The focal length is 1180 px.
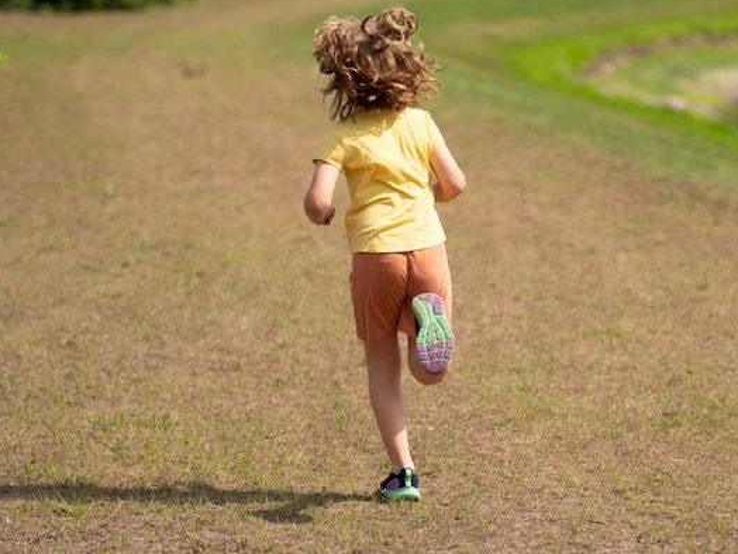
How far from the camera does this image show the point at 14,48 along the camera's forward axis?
1903 cm

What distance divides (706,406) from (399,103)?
221 cm

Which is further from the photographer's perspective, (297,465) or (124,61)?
(124,61)

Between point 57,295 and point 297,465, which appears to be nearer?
point 297,465

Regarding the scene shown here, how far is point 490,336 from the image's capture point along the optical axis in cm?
631

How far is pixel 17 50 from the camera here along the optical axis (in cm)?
1884

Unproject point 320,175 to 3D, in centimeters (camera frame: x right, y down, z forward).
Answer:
(-17, -35, 408)

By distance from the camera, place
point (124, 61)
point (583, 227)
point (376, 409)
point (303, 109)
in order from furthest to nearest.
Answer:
point (124, 61)
point (303, 109)
point (583, 227)
point (376, 409)

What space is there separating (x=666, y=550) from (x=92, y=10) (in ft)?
77.2

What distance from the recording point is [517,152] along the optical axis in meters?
11.3

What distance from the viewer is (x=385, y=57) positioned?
400 centimetres

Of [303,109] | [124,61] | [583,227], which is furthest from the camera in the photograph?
[124,61]

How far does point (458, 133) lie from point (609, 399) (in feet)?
23.4

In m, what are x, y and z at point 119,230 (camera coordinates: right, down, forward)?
(-1.79, -0.33, 8.47)

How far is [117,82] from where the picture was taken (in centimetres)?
1544

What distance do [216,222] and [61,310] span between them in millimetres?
2182

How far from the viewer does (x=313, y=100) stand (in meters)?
14.1

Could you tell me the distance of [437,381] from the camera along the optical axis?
4.11 metres

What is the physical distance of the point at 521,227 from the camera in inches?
339

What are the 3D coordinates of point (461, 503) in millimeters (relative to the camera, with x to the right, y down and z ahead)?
(344, 845, 4417)

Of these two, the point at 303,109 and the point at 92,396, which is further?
the point at 303,109

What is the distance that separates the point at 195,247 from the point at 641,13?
73.9 feet

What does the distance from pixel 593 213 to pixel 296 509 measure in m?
5.21
